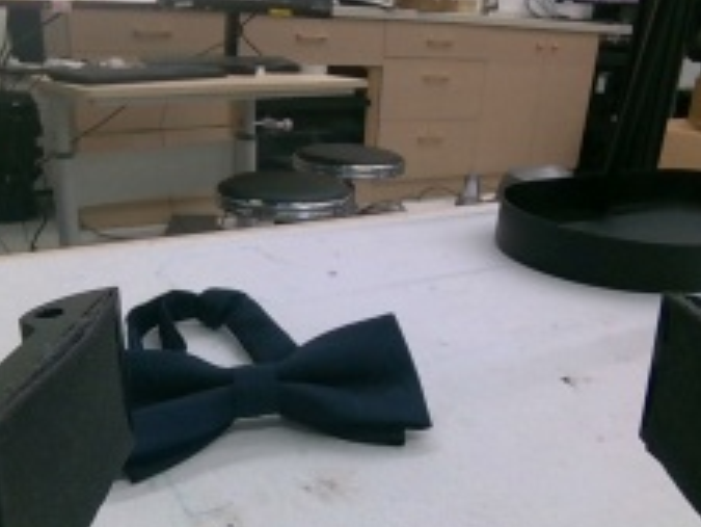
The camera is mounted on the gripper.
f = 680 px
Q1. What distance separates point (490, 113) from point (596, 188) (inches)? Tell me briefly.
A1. Somewhere around 116.3 inches.

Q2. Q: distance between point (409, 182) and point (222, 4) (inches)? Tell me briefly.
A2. Straight line: 61.8 inches.

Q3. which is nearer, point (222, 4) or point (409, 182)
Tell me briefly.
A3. It's point (222, 4).

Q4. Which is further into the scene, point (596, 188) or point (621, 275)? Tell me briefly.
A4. point (596, 188)

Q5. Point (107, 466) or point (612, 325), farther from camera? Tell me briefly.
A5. That would be point (612, 325).

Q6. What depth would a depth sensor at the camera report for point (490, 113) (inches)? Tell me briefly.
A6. It's 133.7 inches away.

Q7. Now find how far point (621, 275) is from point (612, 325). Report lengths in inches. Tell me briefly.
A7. Around 2.3 inches.

